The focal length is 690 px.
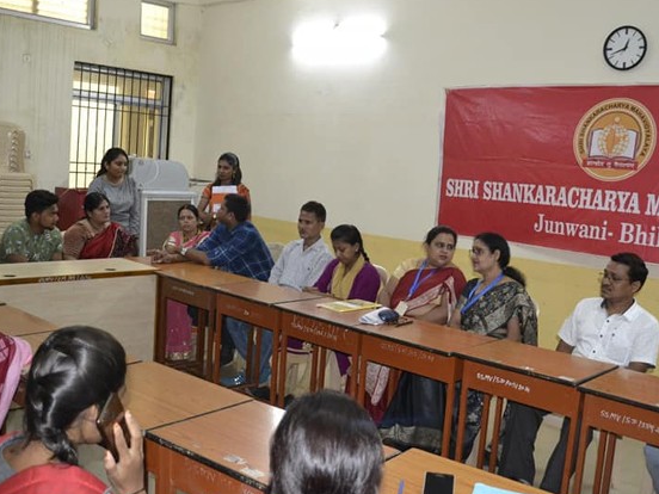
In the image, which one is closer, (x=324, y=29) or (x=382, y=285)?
(x=382, y=285)

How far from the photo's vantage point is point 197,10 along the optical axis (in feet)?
25.4

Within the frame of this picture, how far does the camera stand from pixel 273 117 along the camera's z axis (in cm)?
702

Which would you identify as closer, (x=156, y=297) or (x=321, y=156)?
(x=156, y=297)

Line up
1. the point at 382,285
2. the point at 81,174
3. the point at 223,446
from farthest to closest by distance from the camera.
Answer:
1. the point at 81,174
2. the point at 382,285
3. the point at 223,446

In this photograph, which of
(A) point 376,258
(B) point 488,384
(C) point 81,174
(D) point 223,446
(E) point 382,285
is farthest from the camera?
(C) point 81,174

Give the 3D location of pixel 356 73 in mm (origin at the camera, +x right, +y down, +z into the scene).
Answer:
(245, -1574, 6202)

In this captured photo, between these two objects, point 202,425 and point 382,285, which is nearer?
point 202,425

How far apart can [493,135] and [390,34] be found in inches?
56.8

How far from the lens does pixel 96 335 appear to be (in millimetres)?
1399

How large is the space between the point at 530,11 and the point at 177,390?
390cm

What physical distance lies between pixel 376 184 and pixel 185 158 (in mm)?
2798

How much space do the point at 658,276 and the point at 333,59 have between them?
3.51 metres

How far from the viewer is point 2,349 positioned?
237 centimetres

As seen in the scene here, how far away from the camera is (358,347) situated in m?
3.31

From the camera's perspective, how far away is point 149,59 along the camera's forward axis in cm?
741

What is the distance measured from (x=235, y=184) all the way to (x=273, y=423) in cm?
392

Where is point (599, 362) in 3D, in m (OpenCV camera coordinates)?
(1.17, 0.50, 2.94)

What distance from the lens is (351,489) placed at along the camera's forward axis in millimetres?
1017

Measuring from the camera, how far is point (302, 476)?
1.02 metres

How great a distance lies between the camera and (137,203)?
5.79m

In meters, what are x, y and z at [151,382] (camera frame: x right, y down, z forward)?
(-0.61, 0.47, 2.42)

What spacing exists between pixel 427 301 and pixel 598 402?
1.27 metres
